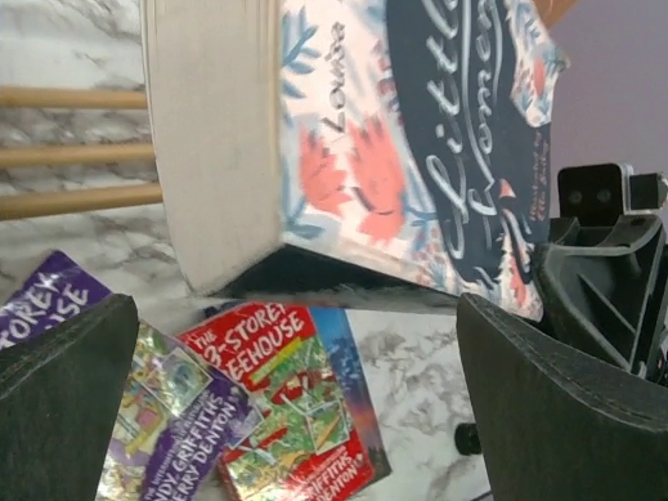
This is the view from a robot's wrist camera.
Depth-wise, which is further back, the point at (8, 125) or the point at (207, 164)?
point at (8, 125)

How far are the point at (593, 201) and the point at (496, 112) from each other? Report lengths in cm. Number only.
20

Figure out the depth difference between the point at (593, 201) and the closer point at (399, 47)
Report lengths in cm. Number only.
22

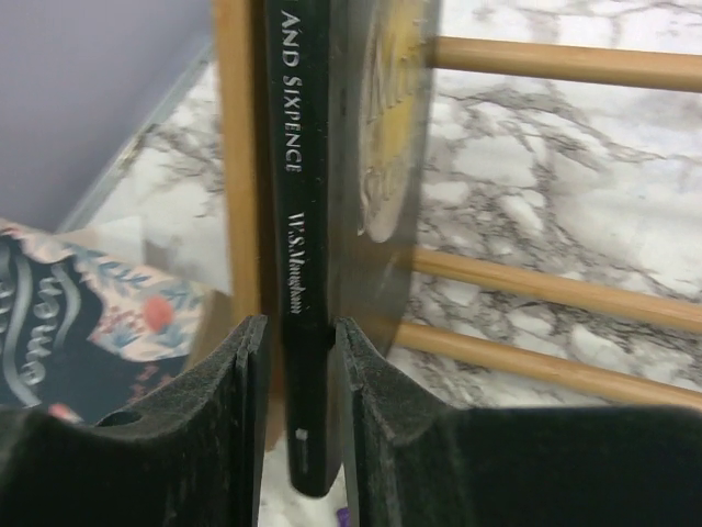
Depth-wise, which is further back, the point at (60, 161) or the point at (294, 413)?
point at (60, 161)

How far are the point at (256, 321) and the point at (441, 74) from each other? Report lengths in cm. Number only.
31

Figure out the depth difference between the point at (441, 74) and the closer point at (256, 321)
Report lengths in cm. Number only.
25

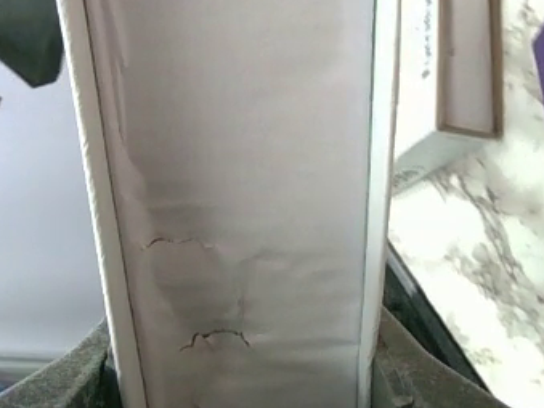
Depth-wise, which is further back, the point at (66, 267) or the point at (207, 394)?
point at (66, 267)

How far are the point at (5, 375) and the point at (26, 185) from each other? Report lengths in cm. Number only.
24

Figure out the depth difference between the point at (26, 185) and the closer point at (164, 151)
Report lengths in cm. Number only.
65

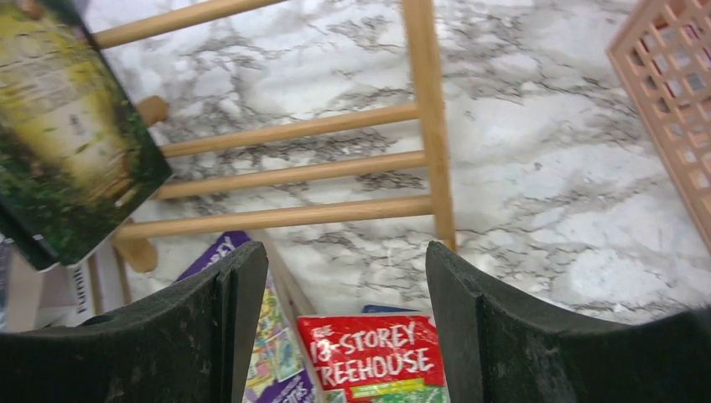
How far are the point at (246, 52) and the point at (132, 273) from each other? Report lengths in cm. Number only.
30

